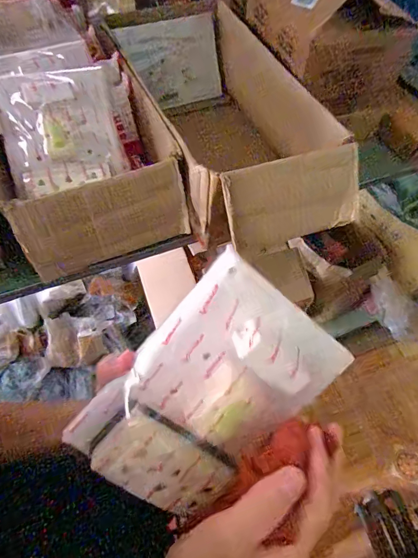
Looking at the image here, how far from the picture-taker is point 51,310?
37.65 inches

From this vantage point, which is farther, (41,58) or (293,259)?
(293,259)

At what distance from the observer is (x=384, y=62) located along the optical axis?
600 millimetres

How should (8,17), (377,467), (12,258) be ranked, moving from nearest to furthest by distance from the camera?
(12,258)
(8,17)
(377,467)

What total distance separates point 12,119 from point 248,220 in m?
0.314

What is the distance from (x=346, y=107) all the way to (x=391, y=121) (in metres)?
0.092

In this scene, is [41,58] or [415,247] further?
[415,247]

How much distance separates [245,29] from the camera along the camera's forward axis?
2.203ft

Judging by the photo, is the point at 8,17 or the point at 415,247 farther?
the point at 415,247

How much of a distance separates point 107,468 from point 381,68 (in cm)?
68.2

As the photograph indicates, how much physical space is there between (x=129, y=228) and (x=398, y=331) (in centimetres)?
95.3

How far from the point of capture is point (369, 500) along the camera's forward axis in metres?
0.926

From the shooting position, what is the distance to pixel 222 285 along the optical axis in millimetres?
252

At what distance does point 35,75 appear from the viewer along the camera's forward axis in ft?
1.535

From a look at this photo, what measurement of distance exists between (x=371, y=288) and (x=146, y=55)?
0.801m

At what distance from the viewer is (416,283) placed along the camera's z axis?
102.4 cm

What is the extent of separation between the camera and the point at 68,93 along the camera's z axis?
45.8 centimetres

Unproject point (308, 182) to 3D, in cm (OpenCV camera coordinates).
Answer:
(12.8, -12.4, 48.4)

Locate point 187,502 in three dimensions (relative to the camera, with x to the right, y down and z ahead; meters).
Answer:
(-0.016, 0.163, 0.275)

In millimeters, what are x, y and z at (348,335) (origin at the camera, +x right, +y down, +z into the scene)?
(425, 173, 1146)

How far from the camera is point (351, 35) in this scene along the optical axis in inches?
21.69

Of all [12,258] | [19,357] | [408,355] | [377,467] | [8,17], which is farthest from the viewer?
[408,355]

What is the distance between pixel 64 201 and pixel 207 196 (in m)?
0.169
